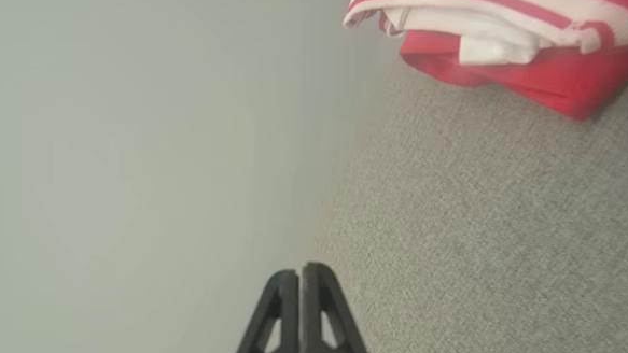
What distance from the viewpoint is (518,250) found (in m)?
0.210

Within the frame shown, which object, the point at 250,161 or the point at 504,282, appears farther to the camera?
the point at 250,161

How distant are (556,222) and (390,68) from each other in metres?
0.221

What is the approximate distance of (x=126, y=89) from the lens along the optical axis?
2.393ft

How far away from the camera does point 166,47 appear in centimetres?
71.8

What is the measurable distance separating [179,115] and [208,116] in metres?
0.040

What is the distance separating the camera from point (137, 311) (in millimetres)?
865

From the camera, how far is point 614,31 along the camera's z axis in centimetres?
15.5

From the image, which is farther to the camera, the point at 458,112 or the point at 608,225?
the point at 458,112

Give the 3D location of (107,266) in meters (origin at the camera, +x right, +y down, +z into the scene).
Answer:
(-0.329, 0.142, 0.823)

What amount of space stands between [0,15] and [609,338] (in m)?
0.732

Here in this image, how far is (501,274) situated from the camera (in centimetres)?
21.5

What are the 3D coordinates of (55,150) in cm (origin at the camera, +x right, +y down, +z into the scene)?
(-36.2, -3.7, 73.8)

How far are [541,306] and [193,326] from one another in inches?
31.23

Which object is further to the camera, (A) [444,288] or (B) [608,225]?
(A) [444,288]

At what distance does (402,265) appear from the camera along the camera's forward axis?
0.288 meters

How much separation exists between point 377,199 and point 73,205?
58.6cm

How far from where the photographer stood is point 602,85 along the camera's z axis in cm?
18.5

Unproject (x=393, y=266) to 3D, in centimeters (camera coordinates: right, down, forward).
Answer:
(4.4, 5.1, 29.7)

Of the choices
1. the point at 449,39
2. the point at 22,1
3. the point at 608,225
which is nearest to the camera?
the point at 608,225

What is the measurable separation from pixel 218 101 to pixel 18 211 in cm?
33.3

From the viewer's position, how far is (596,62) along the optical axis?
182mm

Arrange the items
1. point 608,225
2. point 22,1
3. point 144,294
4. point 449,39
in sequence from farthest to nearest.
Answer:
point 144,294, point 22,1, point 449,39, point 608,225
